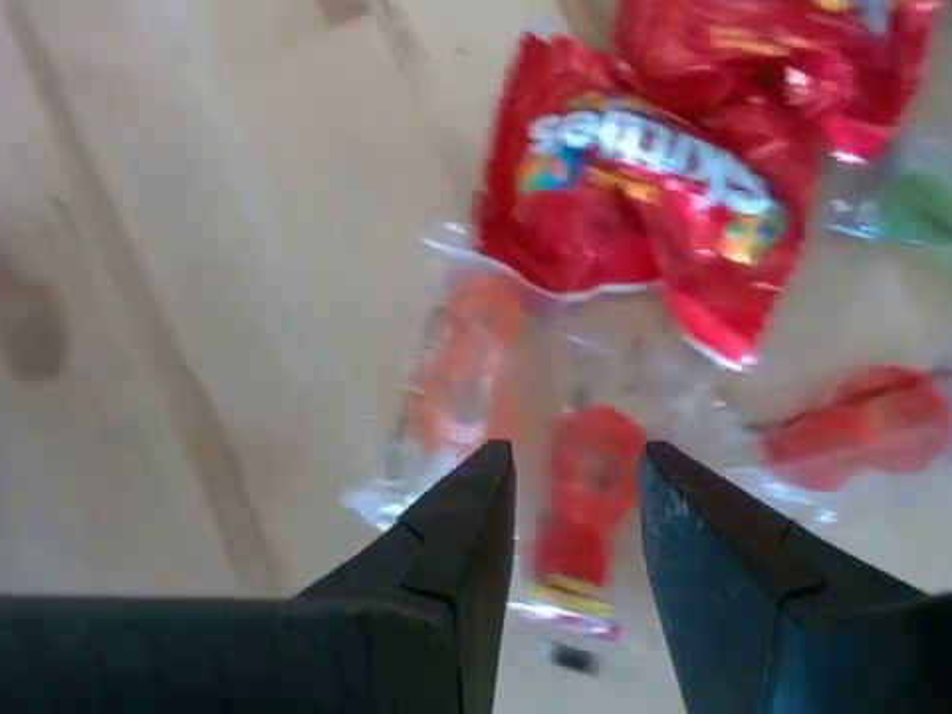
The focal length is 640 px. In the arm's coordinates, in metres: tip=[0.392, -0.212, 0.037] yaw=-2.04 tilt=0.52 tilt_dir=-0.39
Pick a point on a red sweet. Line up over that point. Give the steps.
Red sweet: at (631, 199)
Spot straight below the gripper: (575, 474)
Gap right in the picture ≈ 0.012 m
Gap up in the picture ≈ 0.060 m
Picture right, in the arm's axes = (cos(yaw), sin(yaw)) = (cos(-2.04), sin(-2.04)) = (-0.452, -0.892)
Picture up, in the arm's axes = (-sin(yaw), cos(yaw)) = (0.892, -0.452)
Move = gap right × picture right + gap up × picture up = 0.012 × (-0.452, -0.892) + 0.060 × (0.892, -0.452) = (0.048, -0.038) m
Goal = tip + move = (0.392, -0.212) + (0.048, -0.038) = (0.440, -0.250) m
Distance to move = √(0.048² + (-0.038)²) = 0.061 m
Lined up already (within 0.02 m)? 0.061 ≥ 0.02, so no
